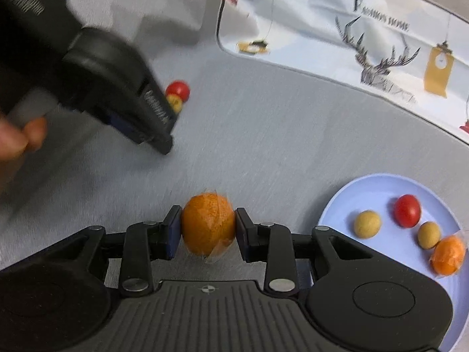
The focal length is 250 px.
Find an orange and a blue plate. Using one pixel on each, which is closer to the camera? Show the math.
Orange: pixel (208, 224), depth: about 12.0 cm
Blue plate: pixel (341, 197), depth: about 20.1 cm
Depths: 12.0 < 20.1
Answer: orange
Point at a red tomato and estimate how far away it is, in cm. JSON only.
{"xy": [407, 210], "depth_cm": 18.4}
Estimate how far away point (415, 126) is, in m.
0.292
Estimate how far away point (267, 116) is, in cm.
30.7
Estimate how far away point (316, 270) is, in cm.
7.5
